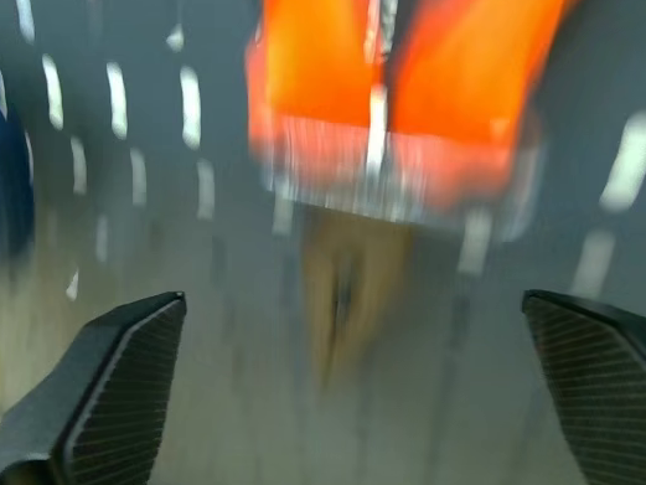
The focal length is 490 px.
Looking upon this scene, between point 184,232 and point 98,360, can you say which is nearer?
point 98,360

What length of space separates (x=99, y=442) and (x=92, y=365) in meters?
0.01

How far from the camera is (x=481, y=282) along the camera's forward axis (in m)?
0.12

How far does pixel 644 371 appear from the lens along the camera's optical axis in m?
0.07

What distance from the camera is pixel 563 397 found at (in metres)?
0.09

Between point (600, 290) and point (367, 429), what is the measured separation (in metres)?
0.08

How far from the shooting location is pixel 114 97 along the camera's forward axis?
0.13 metres

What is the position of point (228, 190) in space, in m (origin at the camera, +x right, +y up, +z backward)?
(-0.024, 0.013, -0.127)

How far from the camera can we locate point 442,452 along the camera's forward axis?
0.15 meters

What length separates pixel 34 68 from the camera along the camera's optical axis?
132 mm

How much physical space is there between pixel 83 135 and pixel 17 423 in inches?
3.89

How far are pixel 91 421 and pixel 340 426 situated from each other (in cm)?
11.4

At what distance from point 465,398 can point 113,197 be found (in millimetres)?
116

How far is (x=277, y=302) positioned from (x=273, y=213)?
2.9 centimetres

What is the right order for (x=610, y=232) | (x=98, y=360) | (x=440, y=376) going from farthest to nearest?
(x=440, y=376)
(x=610, y=232)
(x=98, y=360)

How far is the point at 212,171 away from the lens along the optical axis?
4.98 inches

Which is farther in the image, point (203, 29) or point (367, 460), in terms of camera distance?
point (367, 460)

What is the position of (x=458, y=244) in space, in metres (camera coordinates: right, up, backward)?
(0.030, -0.001, -0.112)

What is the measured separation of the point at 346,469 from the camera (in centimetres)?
17.2

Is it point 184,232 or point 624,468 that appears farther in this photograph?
point 184,232

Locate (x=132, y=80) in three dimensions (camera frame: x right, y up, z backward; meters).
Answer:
(-0.049, 0.041, -0.124)

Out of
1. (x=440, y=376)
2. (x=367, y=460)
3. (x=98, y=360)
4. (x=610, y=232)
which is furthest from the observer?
(x=367, y=460)

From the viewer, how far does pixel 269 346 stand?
0.15 meters
